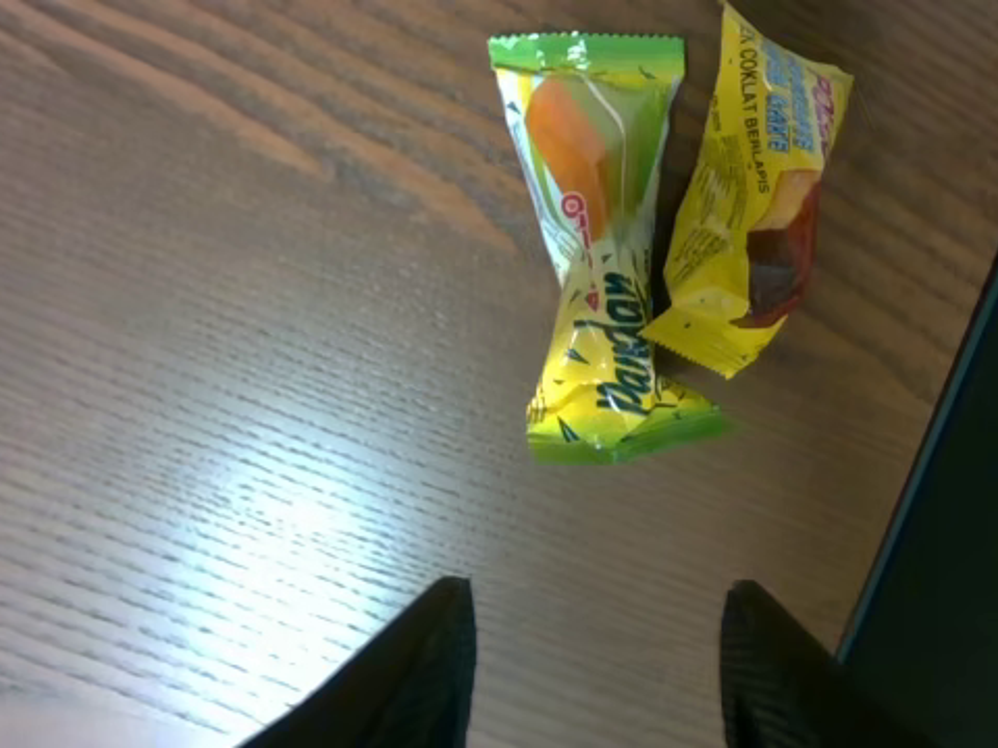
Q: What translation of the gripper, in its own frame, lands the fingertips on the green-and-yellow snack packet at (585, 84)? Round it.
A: Estimate: 0 centimetres to the left, 6 centimetres up and 14 centimetres forward.
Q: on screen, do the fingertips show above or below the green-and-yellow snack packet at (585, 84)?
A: In the shot, the fingertips are below the green-and-yellow snack packet at (585, 84).
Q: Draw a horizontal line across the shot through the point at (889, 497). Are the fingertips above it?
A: No.
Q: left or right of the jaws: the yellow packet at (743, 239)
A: Right, as far as I can tell.
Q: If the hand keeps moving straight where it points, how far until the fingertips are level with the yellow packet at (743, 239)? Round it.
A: Looks like 12 centimetres.
